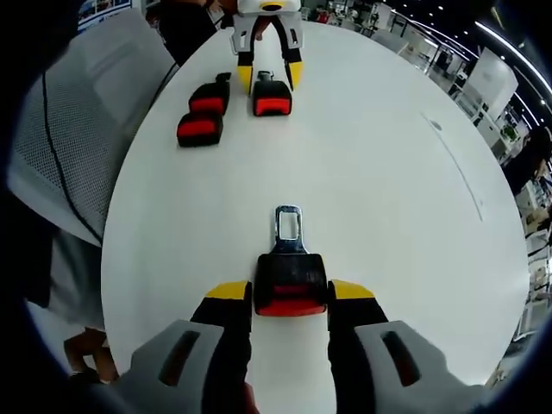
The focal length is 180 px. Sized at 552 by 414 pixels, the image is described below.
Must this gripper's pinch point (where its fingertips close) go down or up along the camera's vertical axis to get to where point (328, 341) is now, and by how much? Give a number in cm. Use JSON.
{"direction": "down", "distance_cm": 5.2}

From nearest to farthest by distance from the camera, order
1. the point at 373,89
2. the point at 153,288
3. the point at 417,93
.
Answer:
the point at 153,288, the point at 373,89, the point at 417,93

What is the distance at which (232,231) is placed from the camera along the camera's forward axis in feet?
0.52

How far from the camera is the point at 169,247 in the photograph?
14.3 centimetres

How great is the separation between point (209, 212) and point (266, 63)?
1.251 feet

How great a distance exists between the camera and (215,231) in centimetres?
15.6

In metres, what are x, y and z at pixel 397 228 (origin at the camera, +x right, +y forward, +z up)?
(0.131, 0.178, -0.026)

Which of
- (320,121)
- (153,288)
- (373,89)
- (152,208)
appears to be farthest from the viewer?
(373,89)

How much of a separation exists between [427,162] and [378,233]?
0.693 feet

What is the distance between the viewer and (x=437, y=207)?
0.668 feet

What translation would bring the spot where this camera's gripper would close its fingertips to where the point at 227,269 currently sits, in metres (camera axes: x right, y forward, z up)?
(-0.049, 0.017, 0.009)

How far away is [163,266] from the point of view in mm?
134

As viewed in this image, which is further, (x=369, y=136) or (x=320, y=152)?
(x=369, y=136)

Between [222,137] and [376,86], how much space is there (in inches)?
16.23

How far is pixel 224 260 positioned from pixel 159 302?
0.08 m

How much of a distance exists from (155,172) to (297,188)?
16.6cm

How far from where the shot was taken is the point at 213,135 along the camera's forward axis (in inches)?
7.26

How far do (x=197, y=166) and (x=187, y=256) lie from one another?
0.331 feet

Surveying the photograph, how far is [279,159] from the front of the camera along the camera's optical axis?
0.664ft

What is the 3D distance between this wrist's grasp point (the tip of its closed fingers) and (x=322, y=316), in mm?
43

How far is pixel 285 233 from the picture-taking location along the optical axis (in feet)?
0.53

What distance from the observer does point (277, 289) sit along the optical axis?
0.11m

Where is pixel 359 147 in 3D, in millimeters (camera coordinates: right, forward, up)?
(109, 231, 83)

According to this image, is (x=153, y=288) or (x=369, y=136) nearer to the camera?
(x=153, y=288)

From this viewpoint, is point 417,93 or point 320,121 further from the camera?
point 417,93

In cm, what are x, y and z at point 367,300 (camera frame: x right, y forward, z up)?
(4.5, 7.9, -4.9)

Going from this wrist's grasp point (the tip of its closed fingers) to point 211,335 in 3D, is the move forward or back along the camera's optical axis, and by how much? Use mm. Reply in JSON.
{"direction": "back", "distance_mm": 72}
